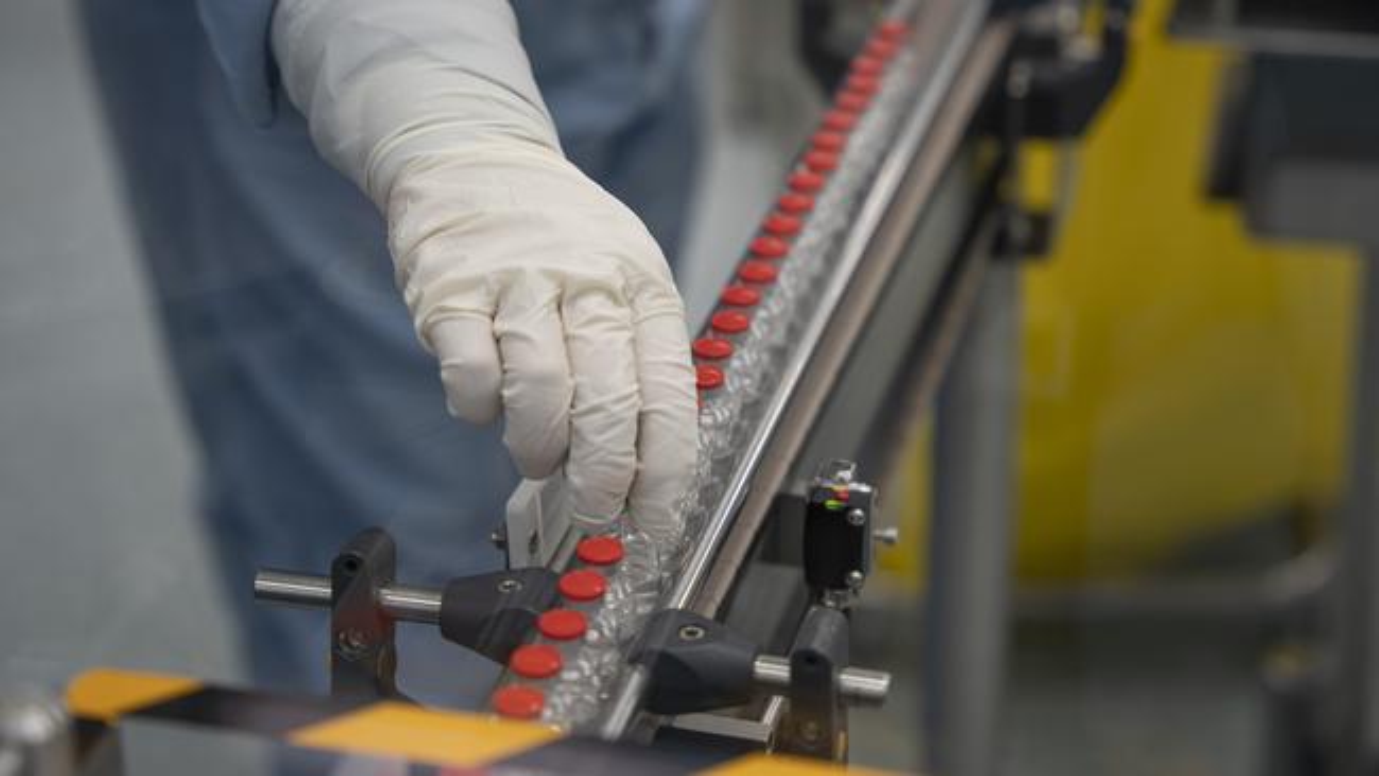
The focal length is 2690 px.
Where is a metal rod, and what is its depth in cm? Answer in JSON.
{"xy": [321, 596], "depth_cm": 92.6}
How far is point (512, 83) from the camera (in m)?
1.014
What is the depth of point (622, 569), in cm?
95.7
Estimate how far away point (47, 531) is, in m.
1.370
